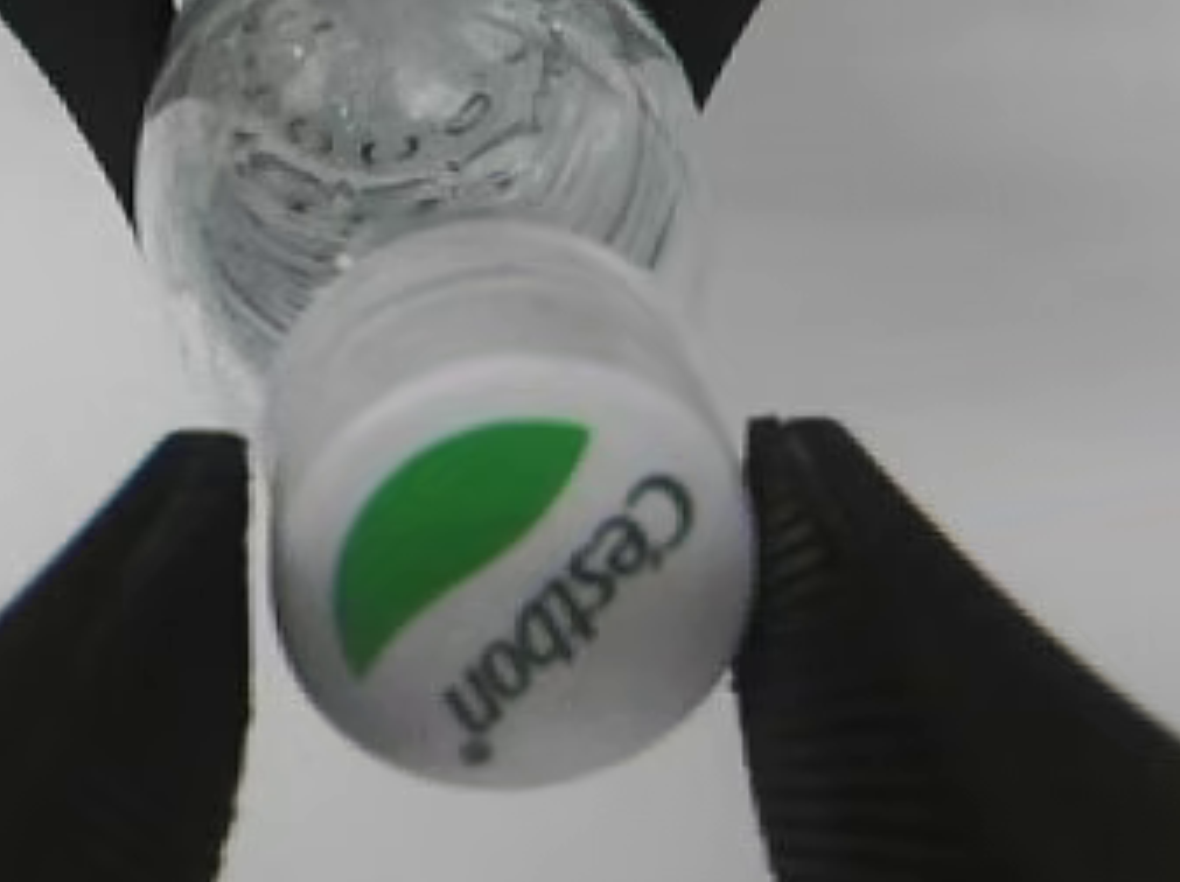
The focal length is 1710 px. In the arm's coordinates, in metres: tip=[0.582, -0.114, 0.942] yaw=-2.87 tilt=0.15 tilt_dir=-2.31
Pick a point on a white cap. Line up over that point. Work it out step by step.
White cap: at (509, 498)
Going straight down, the gripper lands at: (507, 560)
Error right in the image ≈ -0.003 m
Error up in the image ≈ 0.013 m
Image right, in the arm's axes = (cos(yaw), sin(yaw)) = (cos(-2.87), sin(-2.87)) = (-0.963, -0.268)
Image up, in the arm's axes = (-sin(yaw), cos(yaw)) = (0.268, -0.963)
Move = error right × image right + error up × image up = -0.003 × (-0.963, -0.268) + 0.013 × (0.268, -0.963) = (0.006, -0.012) m
Target = tip + move = (0.582, -0.114) + (0.006, -0.012) = (0.588, -0.126) m
Distance to move = √(0.006² + (-0.012)²) = 0.013 m
Lined up to begin with (within 0.02 m)? 0.013 < 0.02, so yes
